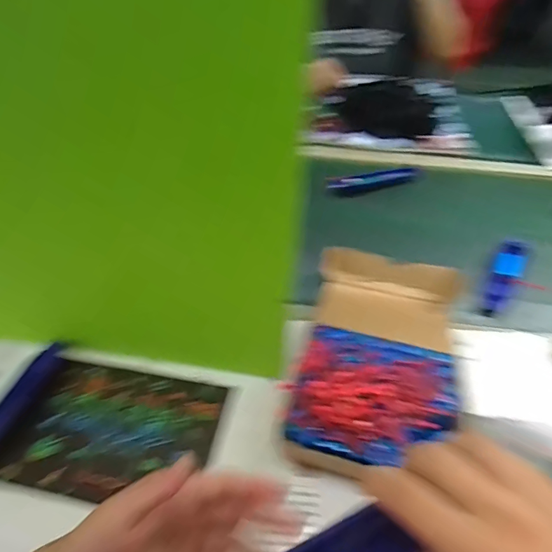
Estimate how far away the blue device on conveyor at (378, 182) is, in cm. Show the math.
Edge pixels: (327, 190), (419, 174)
Actual size ≈ 17.6 cm
Apparent size = √((419 − 327)² + (190 − 174)²) = 93 px
Focal length ≈ 420 px
Depth = focal length × actual size / apparent size = 420 × 17.6 / 93 = 79.5 cm
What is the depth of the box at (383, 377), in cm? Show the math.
Edge pixels: (355, 249), (355, 479)
Actual size ≈ 26.7 cm
Apparent size = 479 − 249 = 230 px
Depth = focal length × actual size / apparent size = 420 × 26.7 / 230 = 48.8 cm
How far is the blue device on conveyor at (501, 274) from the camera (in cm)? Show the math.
Edge pixels: (515, 240), (493, 317)
Actual size ≈ 11.7 cm
Apparent size = √((515 − 493)² + (317 − 240)²) = 80 px
Depth = focal length × actual size / apparent size = 420 × 11.7 / 80 = 61.4 cm
